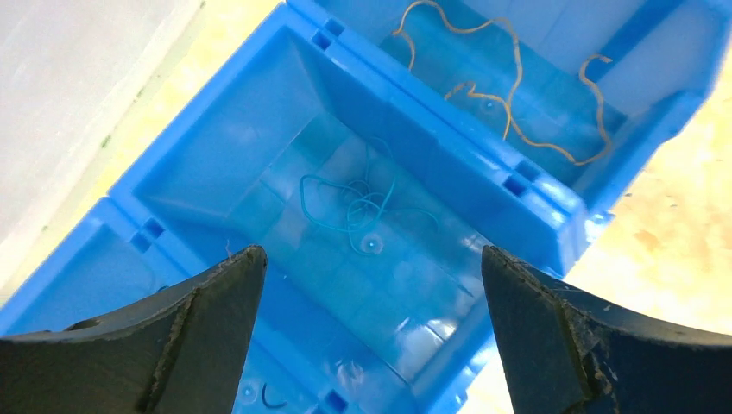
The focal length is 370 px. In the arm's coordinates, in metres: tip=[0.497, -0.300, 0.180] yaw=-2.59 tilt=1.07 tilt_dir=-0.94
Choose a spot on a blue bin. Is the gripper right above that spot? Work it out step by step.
Blue bin: pixel (318, 161)
Spot straight below the gripper: (398, 268)
Gap right in the image ≈ -0.066 m
Gap up in the image ≈ 0.089 m
Image right, in the arm's axes = (cos(yaw), sin(yaw)) = (cos(-2.59), sin(-2.59)) = (-0.852, -0.524)
Image up, in the arm's axes = (-sin(yaw), cos(yaw)) = (0.524, -0.852)
Move = gap right · image right + gap up · image up = -0.066 · (-0.852, -0.524) + 0.089 · (0.524, -0.852) = (0.103, -0.041) m
Target = tip + move = (0.497, -0.300) + (0.103, -0.041) = (0.600, -0.341) m
Length of the move = √(0.103² + (-0.041)²) = 0.111 m
Lined up (within 0.02 m)? 0.111 ≥ 0.02, so no
